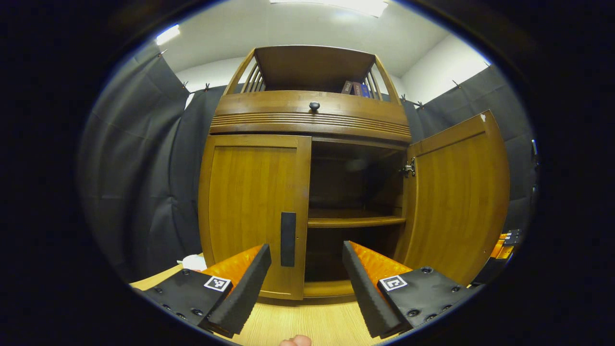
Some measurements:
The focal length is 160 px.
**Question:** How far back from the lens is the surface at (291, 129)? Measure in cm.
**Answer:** Around 36.0 centimeters.

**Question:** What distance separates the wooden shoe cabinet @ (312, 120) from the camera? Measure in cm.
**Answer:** About 36.5 centimeters from the camera.

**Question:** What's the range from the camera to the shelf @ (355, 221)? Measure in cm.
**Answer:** 35.3 centimeters or so.

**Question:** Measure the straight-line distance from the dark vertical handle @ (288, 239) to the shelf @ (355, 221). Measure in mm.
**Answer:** About 171 millimeters apart.

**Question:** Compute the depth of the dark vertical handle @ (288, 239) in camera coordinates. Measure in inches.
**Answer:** 11.9 inches, roughly.

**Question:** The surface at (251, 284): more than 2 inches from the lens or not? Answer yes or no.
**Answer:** yes

